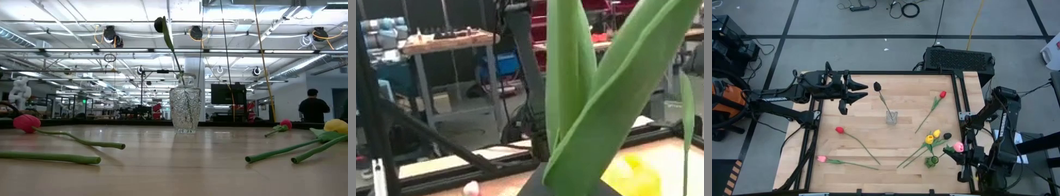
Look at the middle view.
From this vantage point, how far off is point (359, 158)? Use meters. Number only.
2.7

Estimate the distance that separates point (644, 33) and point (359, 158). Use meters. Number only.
3.0

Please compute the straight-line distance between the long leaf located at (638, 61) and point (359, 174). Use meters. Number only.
3.1

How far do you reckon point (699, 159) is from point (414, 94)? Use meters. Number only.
2.5

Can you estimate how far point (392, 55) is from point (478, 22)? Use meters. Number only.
2.2

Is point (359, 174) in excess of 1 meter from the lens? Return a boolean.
true

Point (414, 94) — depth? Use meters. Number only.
2.8

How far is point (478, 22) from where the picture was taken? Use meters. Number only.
4.7

